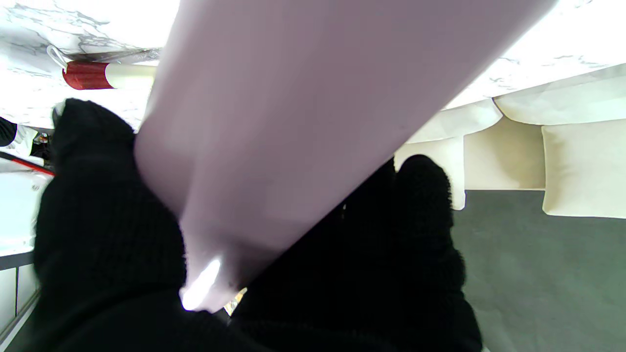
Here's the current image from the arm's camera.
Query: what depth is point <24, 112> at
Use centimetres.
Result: 57.4 centimetres
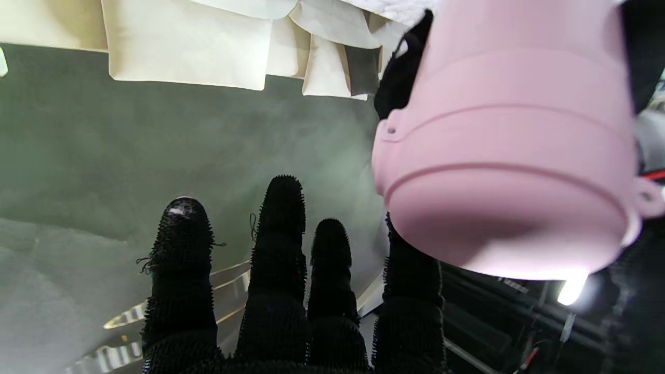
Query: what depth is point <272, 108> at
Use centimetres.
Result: 72.6 centimetres
